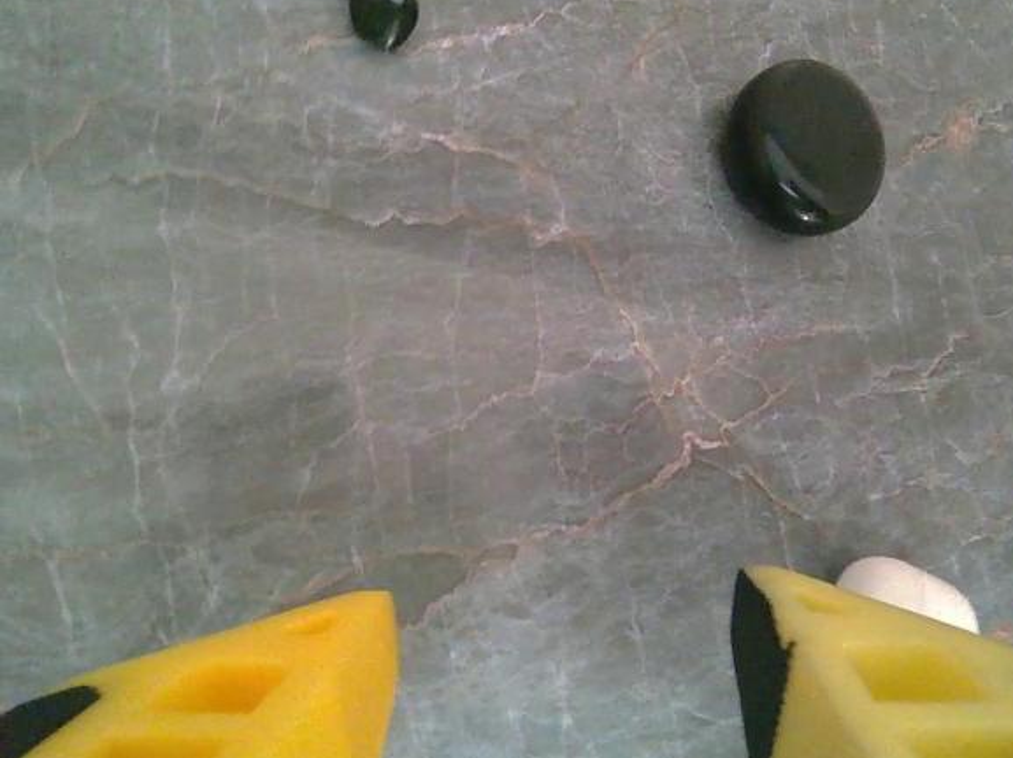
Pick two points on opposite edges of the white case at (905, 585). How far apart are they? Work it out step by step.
Physical size ~ 3.7 cm
Edge pixels: (848, 566), (971, 607)
Size in pixels = sqrt((971 - 848)**2 + (607 - 566)**2) = 130 px
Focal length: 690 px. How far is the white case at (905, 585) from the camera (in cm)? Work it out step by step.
Distance from the camera = focal length * physical size / size in pixels = 690 * 3.7 / 130 = 19.6 cm
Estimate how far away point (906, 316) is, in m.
0.219
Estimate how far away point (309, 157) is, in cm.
15.6
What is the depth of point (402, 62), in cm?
16.6
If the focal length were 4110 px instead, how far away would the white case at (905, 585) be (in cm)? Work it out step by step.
Distance from the camera = focal length * physical size / size in pixels = 4110 * 3.7 / 130 = 117.0 cm
